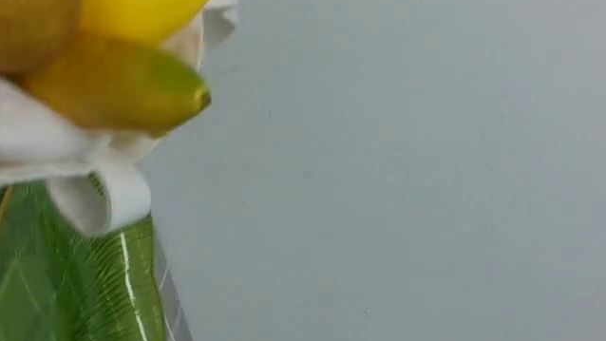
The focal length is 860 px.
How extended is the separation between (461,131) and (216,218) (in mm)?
204

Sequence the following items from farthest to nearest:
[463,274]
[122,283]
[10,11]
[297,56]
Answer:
[463,274] → [297,56] → [122,283] → [10,11]

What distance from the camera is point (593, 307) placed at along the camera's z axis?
68.4 centimetres

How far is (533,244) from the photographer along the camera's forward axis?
0.656 m

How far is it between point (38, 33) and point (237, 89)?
32.5 centimetres

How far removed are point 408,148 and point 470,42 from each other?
9.1 centimetres

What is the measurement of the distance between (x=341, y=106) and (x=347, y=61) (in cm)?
3.6

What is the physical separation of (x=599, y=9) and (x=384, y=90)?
145 mm

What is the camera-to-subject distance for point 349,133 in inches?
24.26

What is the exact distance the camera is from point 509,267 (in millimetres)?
670

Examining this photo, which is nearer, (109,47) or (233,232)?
(109,47)

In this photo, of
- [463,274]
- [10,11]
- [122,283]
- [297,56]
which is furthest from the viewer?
[463,274]

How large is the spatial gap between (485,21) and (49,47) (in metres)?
0.344

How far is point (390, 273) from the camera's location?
68.6cm

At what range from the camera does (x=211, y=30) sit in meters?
0.474

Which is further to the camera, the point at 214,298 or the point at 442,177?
the point at 214,298

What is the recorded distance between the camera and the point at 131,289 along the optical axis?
507mm

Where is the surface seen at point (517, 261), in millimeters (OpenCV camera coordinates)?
(166, 71, 666)

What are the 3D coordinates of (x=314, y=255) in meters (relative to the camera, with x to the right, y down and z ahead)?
(0.010, 0.069, 0.686)

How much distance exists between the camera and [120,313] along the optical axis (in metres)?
0.503

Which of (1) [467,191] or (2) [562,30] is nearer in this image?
(2) [562,30]

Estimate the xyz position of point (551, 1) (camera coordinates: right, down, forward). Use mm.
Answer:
(156, -106, 551)

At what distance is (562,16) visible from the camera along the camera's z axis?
0.555 metres
